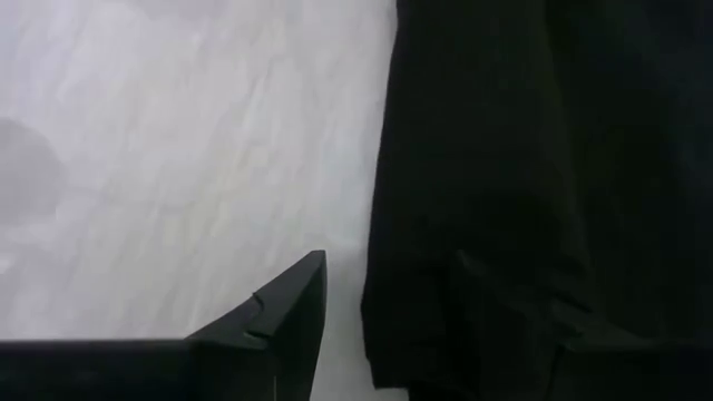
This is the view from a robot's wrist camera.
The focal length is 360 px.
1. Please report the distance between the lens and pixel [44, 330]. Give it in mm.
About 125mm from the camera.
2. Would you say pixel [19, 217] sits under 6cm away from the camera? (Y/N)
N.
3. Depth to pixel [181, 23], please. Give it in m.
Somewhere near 0.151m.
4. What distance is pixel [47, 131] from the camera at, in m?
Maybe 0.138m.
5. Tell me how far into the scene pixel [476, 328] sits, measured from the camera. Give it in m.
It's about 0.088m away.
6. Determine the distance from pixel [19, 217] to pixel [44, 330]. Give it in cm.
The distance is about 4.2cm.
